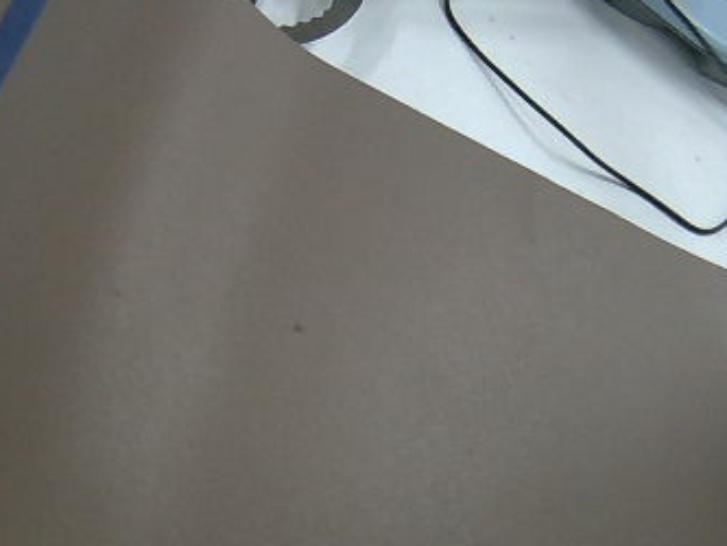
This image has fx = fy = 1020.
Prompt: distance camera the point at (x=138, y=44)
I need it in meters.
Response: 0.359

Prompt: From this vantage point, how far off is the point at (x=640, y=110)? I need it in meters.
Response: 0.662

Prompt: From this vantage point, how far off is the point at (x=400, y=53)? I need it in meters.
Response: 0.584

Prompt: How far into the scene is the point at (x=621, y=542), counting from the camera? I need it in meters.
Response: 0.352

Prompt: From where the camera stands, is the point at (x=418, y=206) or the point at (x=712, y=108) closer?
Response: point at (x=418, y=206)

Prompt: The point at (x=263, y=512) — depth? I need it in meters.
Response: 0.296

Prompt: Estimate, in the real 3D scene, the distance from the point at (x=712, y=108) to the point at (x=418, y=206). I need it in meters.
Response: 0.391

